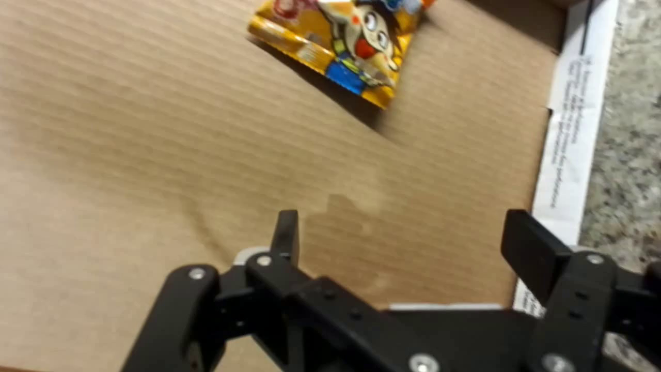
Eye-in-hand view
<question>What depth would a depth sensor at the camera report for the point at column 52, row 236?
(A) 7.2 in
(B) 4.9 in</question>
<answer>A</answer>
<question>How much more distant from the viewpoint is the point at column 529, row 138 than the point at column 346, row 56?
(A) 7.6 in
(B) 3.2 in
(C) 4.9 in
(D) 2.1 in</question>
<answer>D</answer>
<question>How far does the point at column 556, row 101 lie from the point of view of this shot?
(A) 6.8 in
(B) 11.0 in</question>
<answer>B</answer>
<question>How much extra distance from the camera does the point at column 330, row 108 have compared with the point at column 107, row 338?
(A) 1.7 in
(B) 3.2 in</question>
<answer>A</answer>
